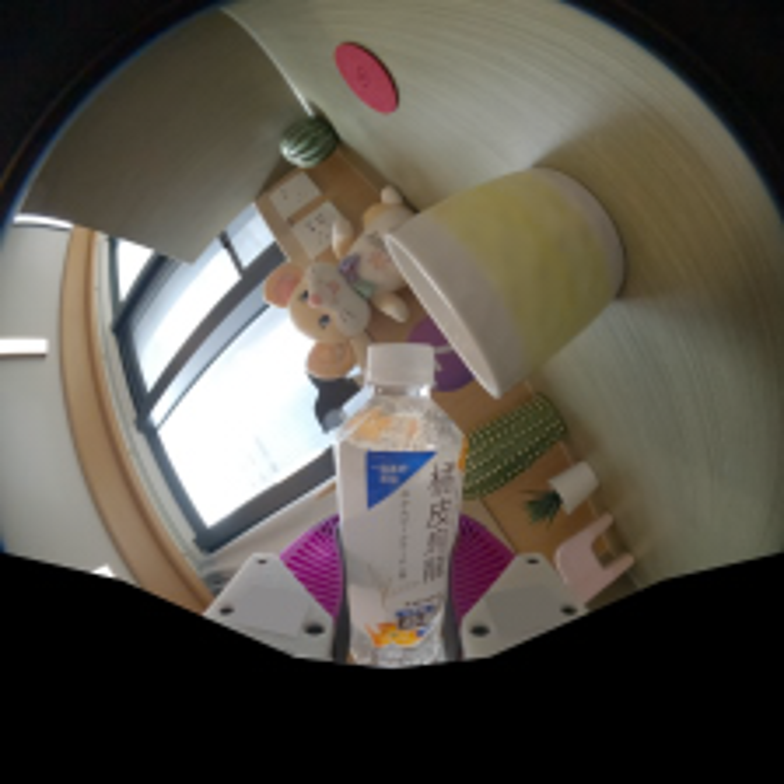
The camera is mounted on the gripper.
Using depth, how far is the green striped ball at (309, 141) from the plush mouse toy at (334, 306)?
about 12 inches
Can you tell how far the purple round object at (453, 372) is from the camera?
about 18 inches
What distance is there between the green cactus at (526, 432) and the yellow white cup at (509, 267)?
about 12 inches
